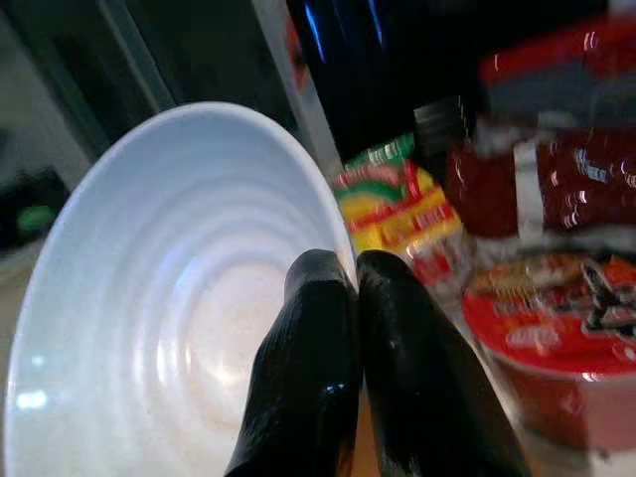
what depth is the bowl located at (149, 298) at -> Estimated at 0.182 meters.
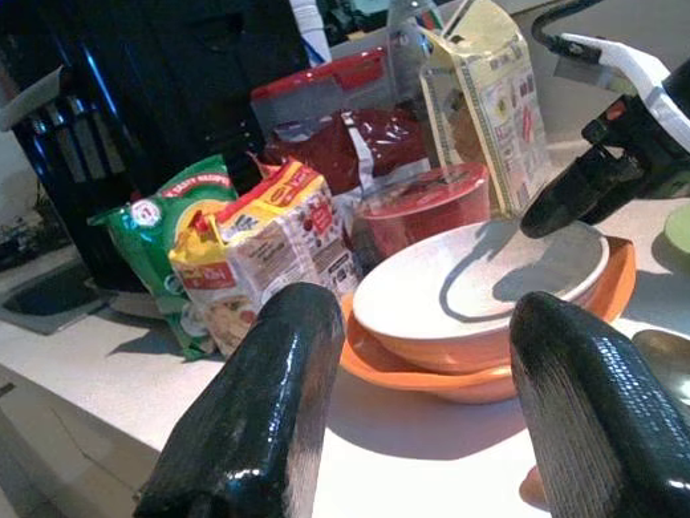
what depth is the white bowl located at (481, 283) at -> Estimated at 0.392 meters.
